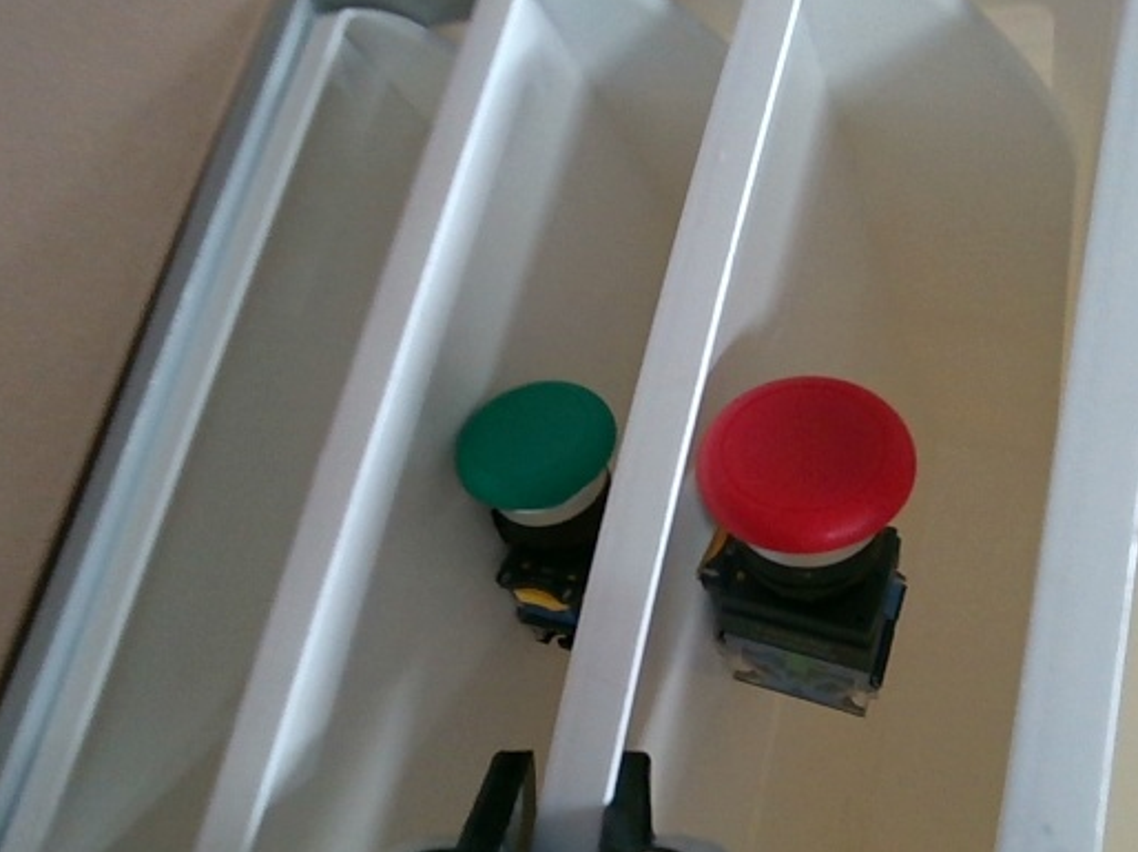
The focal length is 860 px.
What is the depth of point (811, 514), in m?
0.147
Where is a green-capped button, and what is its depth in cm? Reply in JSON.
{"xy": [539, 441], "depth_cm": 21.0}
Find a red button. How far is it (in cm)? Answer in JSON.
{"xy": [804, 468], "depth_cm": 15.1}
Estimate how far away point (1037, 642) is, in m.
0.121
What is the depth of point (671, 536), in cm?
17.0
